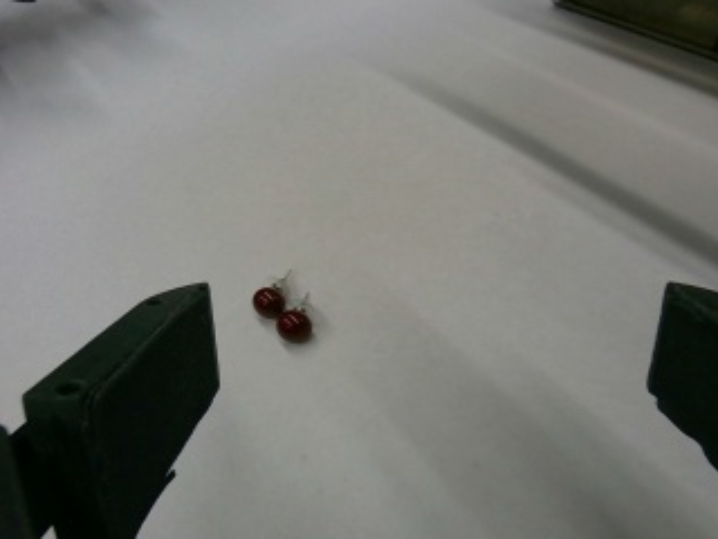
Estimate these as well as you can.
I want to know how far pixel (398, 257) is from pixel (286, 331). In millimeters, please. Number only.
46
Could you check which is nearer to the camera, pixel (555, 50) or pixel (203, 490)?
pixel (203, 490)
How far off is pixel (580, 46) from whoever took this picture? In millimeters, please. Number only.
215
